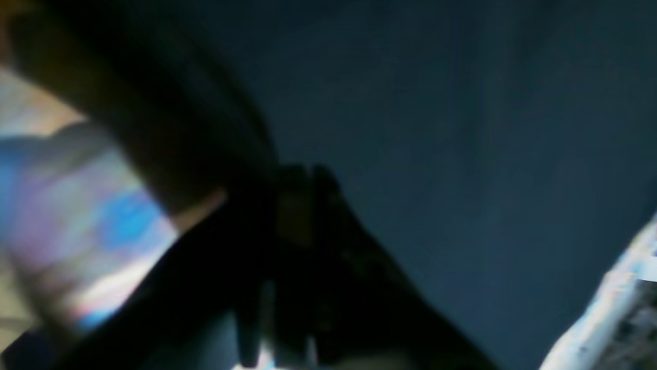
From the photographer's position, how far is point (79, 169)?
100mm

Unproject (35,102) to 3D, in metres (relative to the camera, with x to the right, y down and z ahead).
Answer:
(-0.058, -0.016, 0.090)

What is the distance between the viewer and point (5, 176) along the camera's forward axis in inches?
3.73

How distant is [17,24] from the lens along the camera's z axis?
83mm

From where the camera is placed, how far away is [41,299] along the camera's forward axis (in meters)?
0.11

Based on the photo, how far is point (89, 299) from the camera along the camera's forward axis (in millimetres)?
118

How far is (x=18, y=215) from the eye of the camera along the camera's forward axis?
9.7cm

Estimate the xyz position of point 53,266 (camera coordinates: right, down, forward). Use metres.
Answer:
(-0.069, 0.020, 0.110)

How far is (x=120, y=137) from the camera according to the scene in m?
0.10

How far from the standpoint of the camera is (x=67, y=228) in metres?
0.11

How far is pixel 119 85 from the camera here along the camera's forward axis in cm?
9.9

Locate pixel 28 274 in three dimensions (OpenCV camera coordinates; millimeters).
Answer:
(-73, 22, 106)
